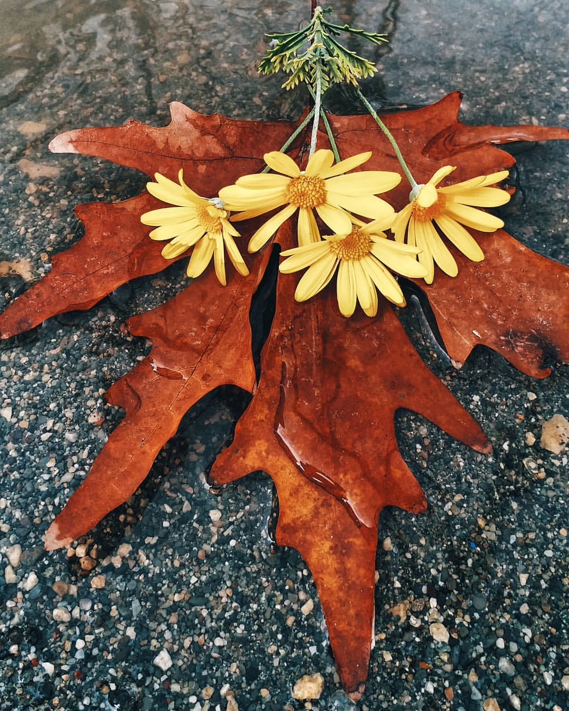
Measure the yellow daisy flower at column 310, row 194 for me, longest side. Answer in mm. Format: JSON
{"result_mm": 58}
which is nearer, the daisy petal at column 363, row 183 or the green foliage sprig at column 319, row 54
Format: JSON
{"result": "daisy petal"}
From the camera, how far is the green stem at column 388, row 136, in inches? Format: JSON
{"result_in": 9.9}
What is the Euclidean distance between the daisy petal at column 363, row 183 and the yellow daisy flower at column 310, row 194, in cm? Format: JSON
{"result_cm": 1.8}
